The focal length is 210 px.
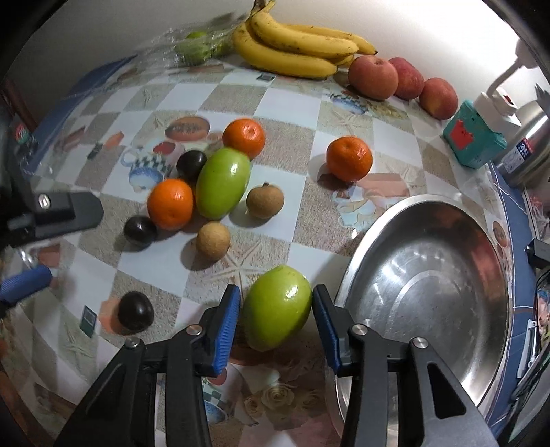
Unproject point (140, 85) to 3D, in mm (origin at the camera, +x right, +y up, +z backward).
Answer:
(-217, 246, -223)

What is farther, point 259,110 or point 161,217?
point 259,110

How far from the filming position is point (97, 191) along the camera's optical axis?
16.2cm

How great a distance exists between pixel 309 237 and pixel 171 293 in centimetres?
11.2

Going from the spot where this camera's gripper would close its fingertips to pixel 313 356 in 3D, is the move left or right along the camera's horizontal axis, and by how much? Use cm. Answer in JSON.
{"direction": "right", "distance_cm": 2.7}

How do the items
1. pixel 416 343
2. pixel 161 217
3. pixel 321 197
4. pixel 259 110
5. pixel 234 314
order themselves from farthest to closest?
pixel 259 110 > pixel 321 197 > pixel 161 217 > pixel 234 314 > pixel 416 343

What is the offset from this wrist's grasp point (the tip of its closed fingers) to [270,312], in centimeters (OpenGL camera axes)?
(-0.3, -0.2, 2.6)

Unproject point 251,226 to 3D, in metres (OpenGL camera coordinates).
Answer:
(-0.017, 0.008, -0.159)

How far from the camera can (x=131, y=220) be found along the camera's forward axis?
13.2cm

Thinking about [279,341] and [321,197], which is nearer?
[279,341]

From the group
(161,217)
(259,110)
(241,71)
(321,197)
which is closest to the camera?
(161,217)

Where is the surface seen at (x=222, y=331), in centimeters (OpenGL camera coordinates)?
(-2.2, -4.0, -8.0)

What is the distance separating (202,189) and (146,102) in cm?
20.9

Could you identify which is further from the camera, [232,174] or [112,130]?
[112,130]

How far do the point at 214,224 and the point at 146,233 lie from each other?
55 mm

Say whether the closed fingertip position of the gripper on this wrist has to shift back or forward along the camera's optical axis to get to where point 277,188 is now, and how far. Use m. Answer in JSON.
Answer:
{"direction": "forward", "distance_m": 0.019}

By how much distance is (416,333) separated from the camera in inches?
5.34

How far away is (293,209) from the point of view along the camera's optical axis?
0.543 feet

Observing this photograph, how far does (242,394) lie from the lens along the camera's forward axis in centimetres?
11.6

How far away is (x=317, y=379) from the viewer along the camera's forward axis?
0.123m

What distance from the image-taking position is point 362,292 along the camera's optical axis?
139mm

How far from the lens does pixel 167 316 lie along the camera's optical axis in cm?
13.2

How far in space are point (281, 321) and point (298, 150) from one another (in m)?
0.150

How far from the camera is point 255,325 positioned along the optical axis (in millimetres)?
105

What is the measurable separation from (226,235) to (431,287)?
0.183 metres

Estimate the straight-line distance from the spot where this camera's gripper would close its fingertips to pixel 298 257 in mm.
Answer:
37

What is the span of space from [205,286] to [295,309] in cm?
7.0
